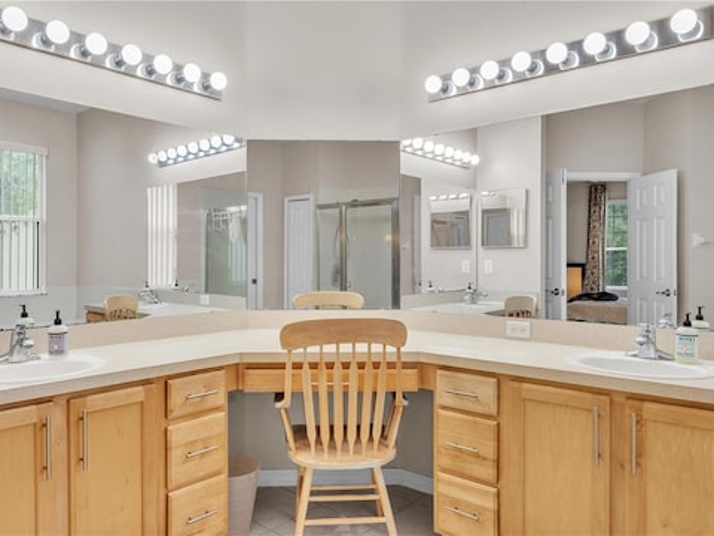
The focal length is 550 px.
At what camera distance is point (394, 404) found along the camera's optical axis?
81.3 inches

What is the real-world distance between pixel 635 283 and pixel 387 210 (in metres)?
1.18

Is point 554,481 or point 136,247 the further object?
point 136,247

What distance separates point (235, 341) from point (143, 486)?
2.35 feet

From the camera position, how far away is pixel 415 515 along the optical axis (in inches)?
99.3

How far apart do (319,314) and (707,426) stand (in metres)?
1.68

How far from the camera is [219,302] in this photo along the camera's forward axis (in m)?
2.70

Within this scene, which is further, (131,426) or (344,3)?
(344,3)

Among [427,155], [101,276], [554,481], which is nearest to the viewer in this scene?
[554,481]

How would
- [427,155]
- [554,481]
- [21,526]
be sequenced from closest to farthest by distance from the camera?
[21,526]
[554,481]
[427,155]

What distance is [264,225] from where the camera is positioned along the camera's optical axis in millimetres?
2781

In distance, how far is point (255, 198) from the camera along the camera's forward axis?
279 centimetres

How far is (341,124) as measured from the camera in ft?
9.23

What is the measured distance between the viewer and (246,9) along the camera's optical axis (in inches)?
109

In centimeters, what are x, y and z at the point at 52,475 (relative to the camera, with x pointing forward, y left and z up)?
(158, 90, -61)

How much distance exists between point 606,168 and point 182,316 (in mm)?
1982

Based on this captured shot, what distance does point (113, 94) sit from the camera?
232cm

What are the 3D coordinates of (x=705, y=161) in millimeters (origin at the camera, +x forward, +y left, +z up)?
(2081, -1291, 394)

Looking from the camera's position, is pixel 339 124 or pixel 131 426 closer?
pixel 131 426

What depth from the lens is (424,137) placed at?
2772mm

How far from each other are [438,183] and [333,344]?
3.50 feet

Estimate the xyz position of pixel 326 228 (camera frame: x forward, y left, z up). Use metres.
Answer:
(2.79, 0.16, 0.20)

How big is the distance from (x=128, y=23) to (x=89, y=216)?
2.97 feet
